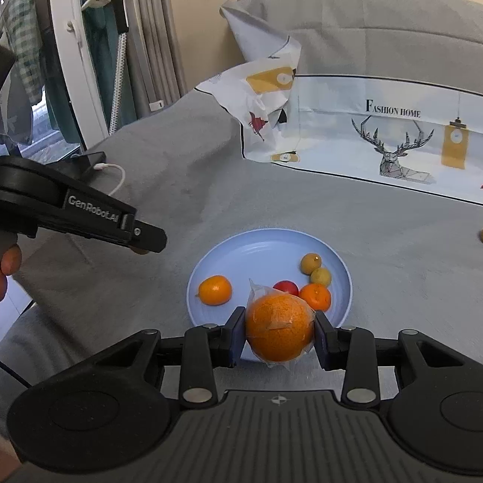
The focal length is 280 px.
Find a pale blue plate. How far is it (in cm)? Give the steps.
Position in the image: (264, 256)
Endpoints: (190, 276), (350, 277)
Size in pixels = √((350 − 190)² + (277 − 276)²) = 160 px
Physical size ≈ 19.4 cm
Depth = focal length × physical size / size in pixels = 280 × 19.4 / 160 = 34.0 cm
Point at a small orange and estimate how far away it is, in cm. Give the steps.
Position in the image: (215, 291)
Endpoints: (209, 277), (219, 304)
Size in pixels = √((219 − 209)² + (304 − 277)²) = 29 px
Physical size ≈ 3.4 cm
Depth = focal length × physical size / size in pixels = 280 × 3.4 / 29 = 32.8 cm
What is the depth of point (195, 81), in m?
0.879
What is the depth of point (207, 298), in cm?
31.3
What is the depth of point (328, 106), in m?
0.577
